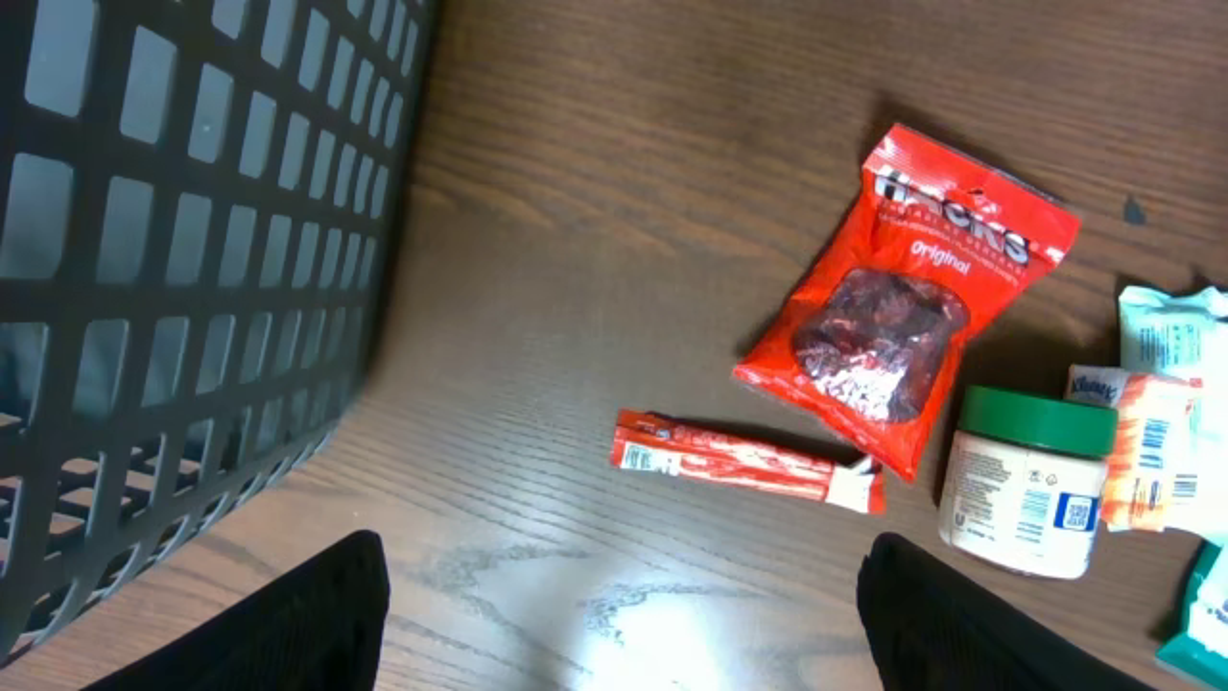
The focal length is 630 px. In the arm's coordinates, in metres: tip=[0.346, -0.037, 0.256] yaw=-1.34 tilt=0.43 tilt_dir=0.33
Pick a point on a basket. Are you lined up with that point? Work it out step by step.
Basket: at (192, 250)
Going straight down, the gripper lands at: (637, 389)
Gap right in the picture ≈ -0.126 m
Gap up in the picture ≈ 0.057 m
Picture right, in the arm's axes = (cos(yaw), sin(yaw)) = (cos(-1.34), sin(-1.34)) = (0.229, -0.973)
Picture up, in the arm's axes = (-sin(yaw), cos(yaw)) = (0.973, 0.229)
Move = gap right × picture right + gap up × picture up = -0.126 × (0.229, -0.973) + 0.057 × (0.973, 0.229) = (0.027, 0.136) m
Goal = tip + move = (0.346, -0.037) + (0.027, 0.136) = (0.373, 0.099) m
Distance to move = √(0.027² + 0.136²) = 0.139 m
Lined up (within 0.02 m)? 0.139 ≥ 0.02, so no
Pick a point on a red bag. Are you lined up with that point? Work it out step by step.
Red bag: at (904, 298)
Going straight down, the gripper lands at: (637, 389)
Gap right in the picture ≈ 0.138 m
Gap up in the picture ≈ 0.052 m
Picture right, in the arm's axes = (cos(yaw), sin(yaw)) = (cos(-1.34), sin(-1.34)) = (0.229, -0.973)
Picture up, in the arm's axes = (-sin(yaw), cos(yaw)) = (0.973, 0.229)
Move = gap right × picture right + gap up × picture up = 0.138 × (0.229, -0.973) + 0.052 × (0.973, 0.229) = (0.082, -0.122) m
Goal = tip + move = (0.346, -0.037) + (0.082, -0.122) = (0.428, -0.159) m
Distance to move = √(0.082² + (-0.122)²) = 0.147 m
Lined up (within 0.02 m)? 0.147 ≥ 0.02, so no
